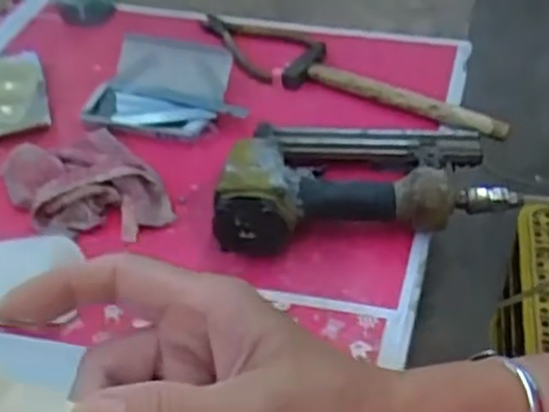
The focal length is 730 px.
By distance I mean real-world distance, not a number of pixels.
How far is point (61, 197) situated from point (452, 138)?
356 mm

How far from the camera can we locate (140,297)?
28.5 centimetres

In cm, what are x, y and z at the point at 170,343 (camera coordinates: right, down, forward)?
(-3.9, 5.3, 28.6)

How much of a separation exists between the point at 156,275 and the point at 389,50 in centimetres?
66.2

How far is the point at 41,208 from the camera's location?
67.6 cm

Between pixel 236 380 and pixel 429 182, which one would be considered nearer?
pixel 236 380

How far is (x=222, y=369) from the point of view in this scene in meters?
0.275

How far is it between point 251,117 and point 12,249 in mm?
277

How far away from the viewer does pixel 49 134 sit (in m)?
0.780

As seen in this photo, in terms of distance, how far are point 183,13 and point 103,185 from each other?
0.334 metres

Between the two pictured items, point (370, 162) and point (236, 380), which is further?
point (370, 162)

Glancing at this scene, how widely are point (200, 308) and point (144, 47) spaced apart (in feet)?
1.902

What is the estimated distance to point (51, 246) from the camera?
23.56 inches

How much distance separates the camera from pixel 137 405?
0.844 ft

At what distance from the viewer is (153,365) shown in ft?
0.950

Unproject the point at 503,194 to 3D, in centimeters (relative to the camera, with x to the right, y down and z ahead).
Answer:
(19.3, -1.1, 60.6)

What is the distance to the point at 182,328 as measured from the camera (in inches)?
11.04

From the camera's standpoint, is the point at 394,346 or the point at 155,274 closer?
the point at 155,274

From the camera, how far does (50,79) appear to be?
33.22 inches

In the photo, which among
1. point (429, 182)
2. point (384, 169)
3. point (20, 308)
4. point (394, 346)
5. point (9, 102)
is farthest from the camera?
point (9, 102)

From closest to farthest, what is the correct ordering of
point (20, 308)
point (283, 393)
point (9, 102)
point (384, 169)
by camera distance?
point (283, 393) < point (20, 308) < point (384, 169) < point (9, 102)

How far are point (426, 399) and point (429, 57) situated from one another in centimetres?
67.5

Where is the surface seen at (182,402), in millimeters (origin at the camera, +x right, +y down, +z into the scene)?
(-32, 68, 255)
